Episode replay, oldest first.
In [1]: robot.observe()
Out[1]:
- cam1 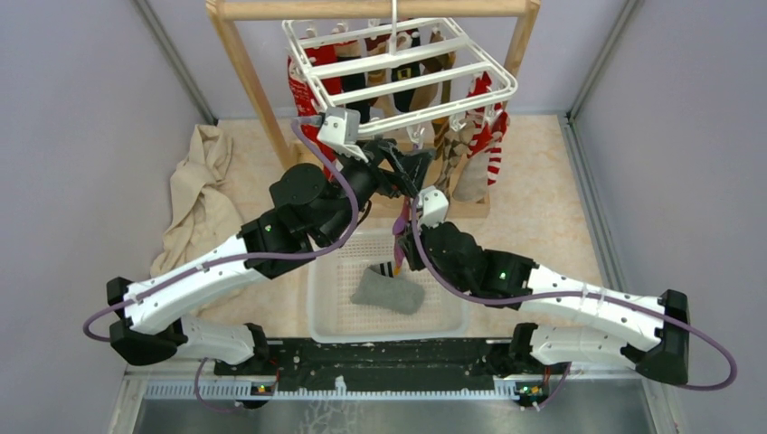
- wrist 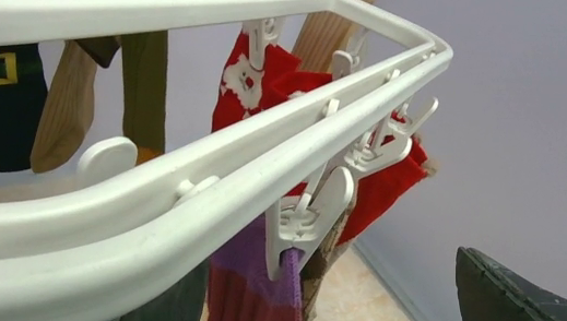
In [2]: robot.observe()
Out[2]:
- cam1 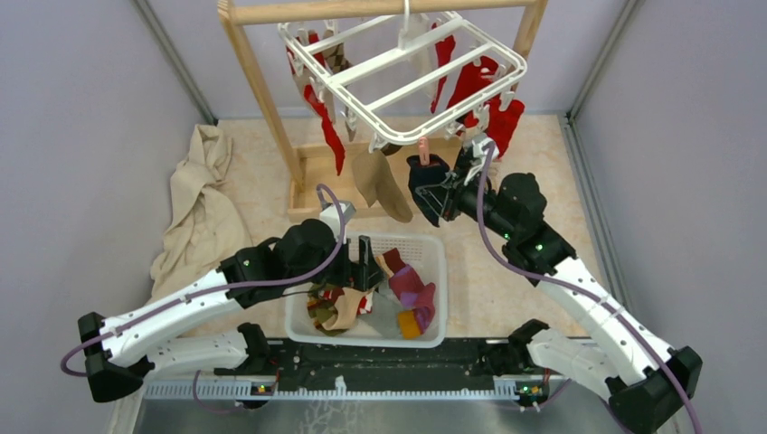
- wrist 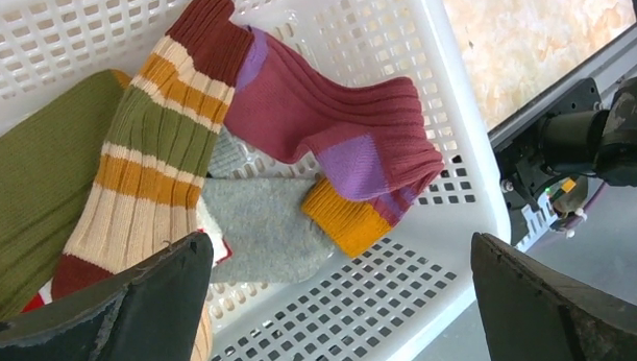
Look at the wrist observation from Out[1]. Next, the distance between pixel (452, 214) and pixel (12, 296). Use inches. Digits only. 29.4
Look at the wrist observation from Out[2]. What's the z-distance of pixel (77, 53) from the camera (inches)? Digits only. 9.6
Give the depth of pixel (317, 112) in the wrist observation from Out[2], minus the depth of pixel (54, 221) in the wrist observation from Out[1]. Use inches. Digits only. 10.1
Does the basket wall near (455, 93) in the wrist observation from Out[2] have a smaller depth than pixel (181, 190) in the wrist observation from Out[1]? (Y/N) N
